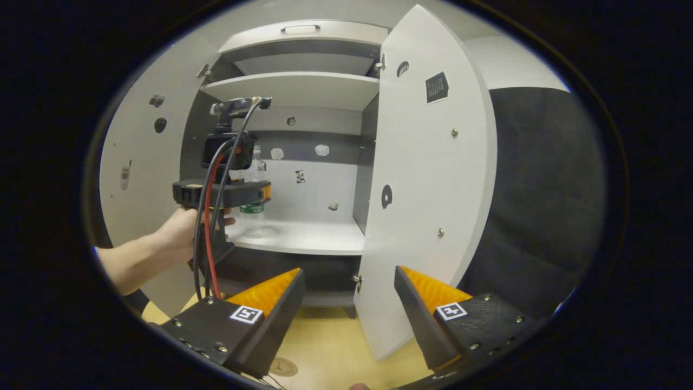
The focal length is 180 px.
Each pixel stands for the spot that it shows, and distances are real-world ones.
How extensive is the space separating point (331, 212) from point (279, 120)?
43.4 centimetres

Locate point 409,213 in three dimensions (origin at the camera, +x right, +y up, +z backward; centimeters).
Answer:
(7.6, -2.0, -20.2)

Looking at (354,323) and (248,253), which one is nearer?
(354,323)

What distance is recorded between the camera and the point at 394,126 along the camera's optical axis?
248 millimetres

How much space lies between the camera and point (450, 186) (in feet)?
0.424

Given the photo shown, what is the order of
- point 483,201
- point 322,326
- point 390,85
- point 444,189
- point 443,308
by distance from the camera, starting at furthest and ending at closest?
point 322,326 > point 390,85 > point 444,189 > point 483,201 > point 443,308

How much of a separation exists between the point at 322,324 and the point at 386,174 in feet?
1.778

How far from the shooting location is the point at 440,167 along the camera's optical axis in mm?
143

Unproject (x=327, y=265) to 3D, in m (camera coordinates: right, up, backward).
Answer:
(-0.071, -0.280, -0.598)

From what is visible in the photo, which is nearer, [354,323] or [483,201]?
[483,201]

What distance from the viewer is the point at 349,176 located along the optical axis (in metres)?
0.622

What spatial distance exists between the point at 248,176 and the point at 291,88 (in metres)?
0.297

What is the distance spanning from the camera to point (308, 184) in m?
0.601

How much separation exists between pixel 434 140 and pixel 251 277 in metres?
0.637

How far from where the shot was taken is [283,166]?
0.571 metres

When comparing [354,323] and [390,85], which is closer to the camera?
[390,85]

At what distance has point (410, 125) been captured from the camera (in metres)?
0.199

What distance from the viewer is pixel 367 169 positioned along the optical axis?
0.476m

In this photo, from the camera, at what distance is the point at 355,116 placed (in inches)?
22.73

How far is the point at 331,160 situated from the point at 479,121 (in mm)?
541

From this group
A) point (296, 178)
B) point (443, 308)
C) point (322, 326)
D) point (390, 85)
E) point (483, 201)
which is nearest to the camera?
point (443, 308)

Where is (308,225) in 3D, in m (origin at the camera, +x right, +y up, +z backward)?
(-0.113, -0.089, -0.501)

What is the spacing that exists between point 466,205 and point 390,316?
22.4 cm
